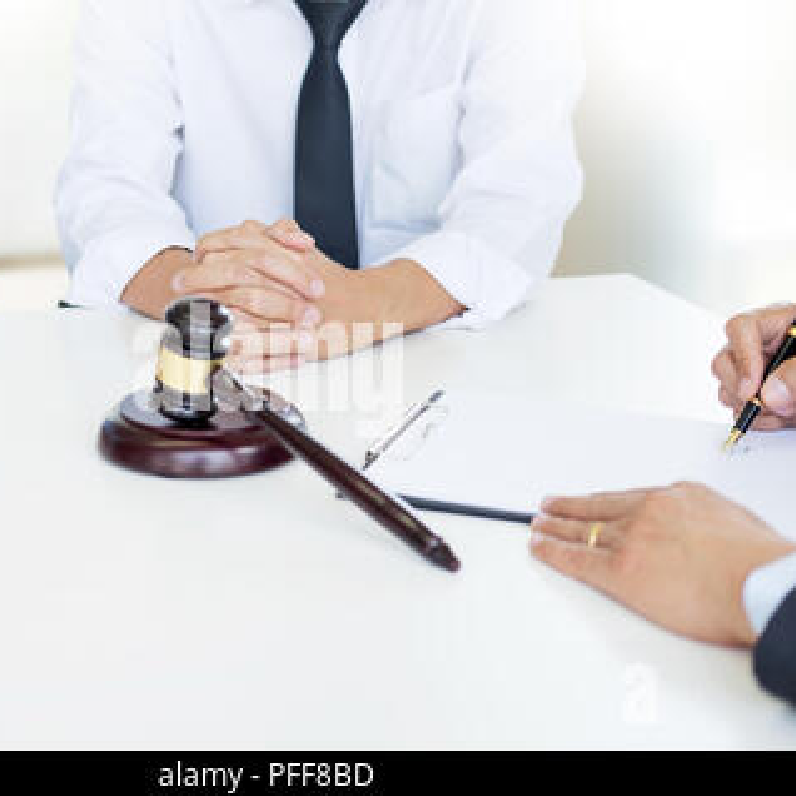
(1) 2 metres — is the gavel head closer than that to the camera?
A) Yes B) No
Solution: A) Yes
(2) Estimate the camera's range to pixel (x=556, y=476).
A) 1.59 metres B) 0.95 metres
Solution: B) 0.95 metres
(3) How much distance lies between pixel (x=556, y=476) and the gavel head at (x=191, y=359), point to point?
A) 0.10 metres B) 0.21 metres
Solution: B) 0.21 metres
